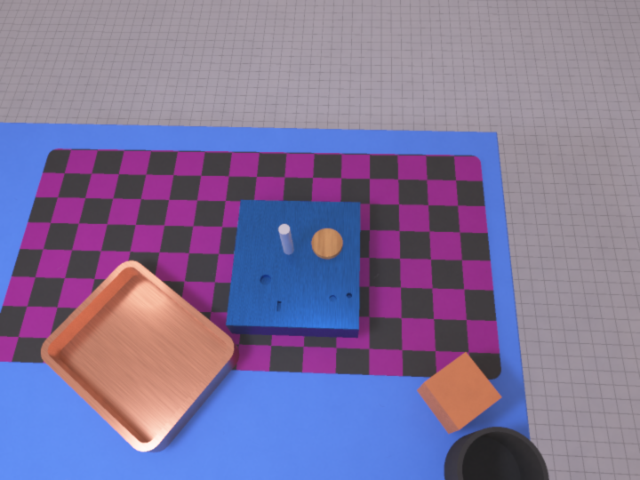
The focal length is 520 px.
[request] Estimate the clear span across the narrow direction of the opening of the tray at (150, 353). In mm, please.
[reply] approximately 124 mm
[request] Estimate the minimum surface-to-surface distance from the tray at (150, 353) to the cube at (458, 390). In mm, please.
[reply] approximately 194 mm
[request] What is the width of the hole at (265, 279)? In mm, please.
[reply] approximately 12 mm
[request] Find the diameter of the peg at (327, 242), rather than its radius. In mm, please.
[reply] approximately 34 mm
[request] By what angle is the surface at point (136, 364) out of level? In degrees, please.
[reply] approximately 0 degrees
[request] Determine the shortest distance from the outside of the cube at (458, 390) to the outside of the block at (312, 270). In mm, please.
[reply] approximately 83 mm
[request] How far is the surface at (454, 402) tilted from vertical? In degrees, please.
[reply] approximately 90 degrees
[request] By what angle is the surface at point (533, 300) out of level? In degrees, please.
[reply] approximately 0 degrees
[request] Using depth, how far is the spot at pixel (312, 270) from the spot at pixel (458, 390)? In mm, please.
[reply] approximately 193 mm
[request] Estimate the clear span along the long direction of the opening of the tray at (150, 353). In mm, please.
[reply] approximately 155 mm
